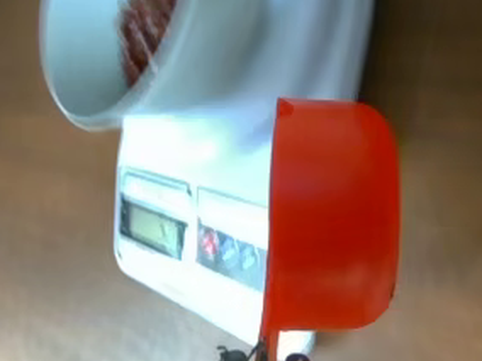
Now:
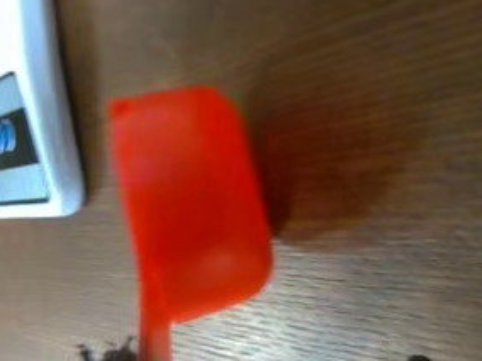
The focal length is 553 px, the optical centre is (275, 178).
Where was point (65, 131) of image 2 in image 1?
hidden
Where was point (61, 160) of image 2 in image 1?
hidden
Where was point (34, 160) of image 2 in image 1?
hidden
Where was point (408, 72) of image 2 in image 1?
out of view
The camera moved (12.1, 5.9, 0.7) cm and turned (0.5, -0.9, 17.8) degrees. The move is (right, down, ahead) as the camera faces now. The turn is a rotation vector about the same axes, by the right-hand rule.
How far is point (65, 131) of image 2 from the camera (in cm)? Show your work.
Same point in image 1: hidden, so can't triangulate
Estimated depth ≈ 22.9 cm
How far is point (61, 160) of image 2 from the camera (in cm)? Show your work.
Same point in image 1: hidden, so can't triangulate
Estimated depth ≈ 22.6 cm
